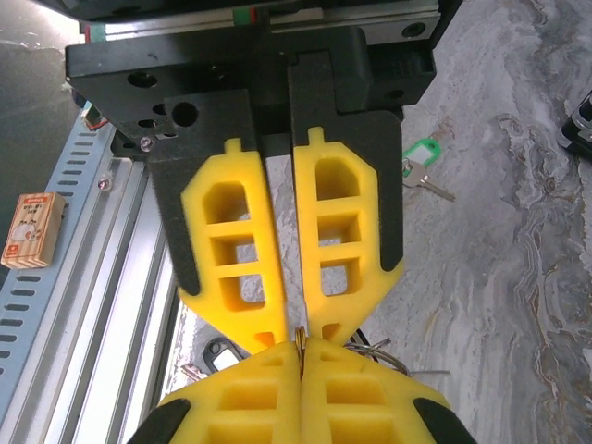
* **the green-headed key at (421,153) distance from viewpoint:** 323mm
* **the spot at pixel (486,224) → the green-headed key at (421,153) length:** 82mm
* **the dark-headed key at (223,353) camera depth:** 248mm
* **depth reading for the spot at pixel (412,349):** 249mm
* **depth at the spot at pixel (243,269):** 89mm
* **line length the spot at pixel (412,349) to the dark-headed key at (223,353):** 130mm
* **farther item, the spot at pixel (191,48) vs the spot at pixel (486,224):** the spot at pixel (486,224)
